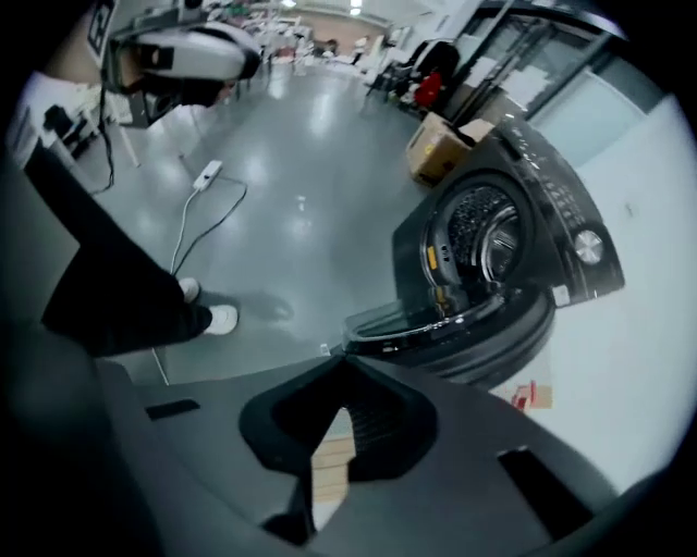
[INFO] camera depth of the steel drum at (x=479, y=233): 81.8 centimeters
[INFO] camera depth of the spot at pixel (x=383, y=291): 87.7 centimeters
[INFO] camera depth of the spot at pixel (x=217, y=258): 69.0 centimeters
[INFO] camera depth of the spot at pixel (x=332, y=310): 77.2 centimeters
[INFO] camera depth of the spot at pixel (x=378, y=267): 91.4 centimeters
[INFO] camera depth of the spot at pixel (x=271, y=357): 63.6 centimeters
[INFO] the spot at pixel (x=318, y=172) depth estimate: 101.1 centimeters
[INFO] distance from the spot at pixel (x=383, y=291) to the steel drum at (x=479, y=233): 68.3 centimeters
